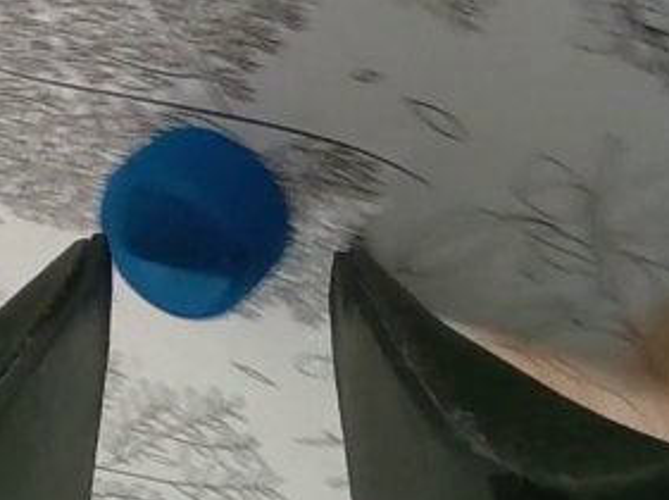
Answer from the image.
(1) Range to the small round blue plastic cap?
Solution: 14.2 cm.
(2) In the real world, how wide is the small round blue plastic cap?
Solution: 2.9 cm.
